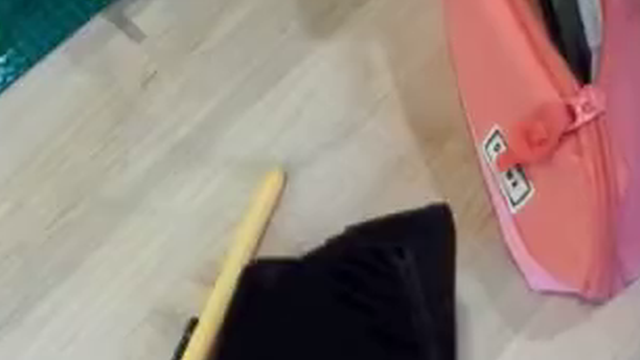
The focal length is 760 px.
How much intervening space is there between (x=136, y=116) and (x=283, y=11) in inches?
3.82

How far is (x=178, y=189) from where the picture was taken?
0.41m

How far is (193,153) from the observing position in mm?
413

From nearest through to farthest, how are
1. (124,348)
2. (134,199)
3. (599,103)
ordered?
(599,103)
(124,348)
(134,199)

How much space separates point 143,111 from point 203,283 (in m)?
0.10

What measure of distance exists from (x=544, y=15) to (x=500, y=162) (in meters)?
0.08

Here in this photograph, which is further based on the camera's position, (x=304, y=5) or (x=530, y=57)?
(x=304, y=5)

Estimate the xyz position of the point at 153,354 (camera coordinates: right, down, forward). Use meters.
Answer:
(-0.076, 0.082, 0.377)

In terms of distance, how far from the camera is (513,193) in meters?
0.33

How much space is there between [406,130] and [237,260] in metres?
0.11

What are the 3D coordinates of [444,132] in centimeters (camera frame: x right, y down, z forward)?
(6.5, -2.4, 39.0)

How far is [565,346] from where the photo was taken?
1.114ft

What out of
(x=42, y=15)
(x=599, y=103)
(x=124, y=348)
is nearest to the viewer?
(x=599, y=103)

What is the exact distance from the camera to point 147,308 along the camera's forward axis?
0.39 meters

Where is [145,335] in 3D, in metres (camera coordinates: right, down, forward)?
(-0.080, 0.074, 0.381)

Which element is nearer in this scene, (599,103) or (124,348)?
(599,103)

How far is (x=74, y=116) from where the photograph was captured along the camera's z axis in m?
0.43

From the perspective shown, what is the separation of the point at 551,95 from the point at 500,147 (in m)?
0.05

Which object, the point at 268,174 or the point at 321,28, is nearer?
the point at 268,174

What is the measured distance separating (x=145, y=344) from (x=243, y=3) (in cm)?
19.2

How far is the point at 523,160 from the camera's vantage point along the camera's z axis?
309 millimetres

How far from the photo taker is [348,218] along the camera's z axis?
0.38 m

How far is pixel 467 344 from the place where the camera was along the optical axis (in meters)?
0.35
